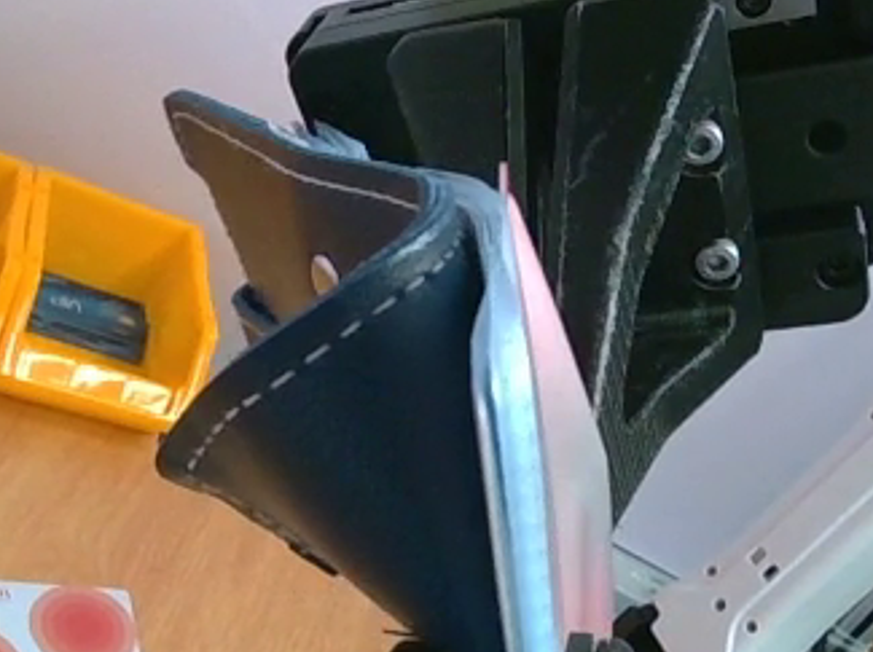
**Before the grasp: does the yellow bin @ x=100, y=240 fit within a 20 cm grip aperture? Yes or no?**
Yes.

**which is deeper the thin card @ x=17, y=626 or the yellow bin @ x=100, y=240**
The yellow bin.

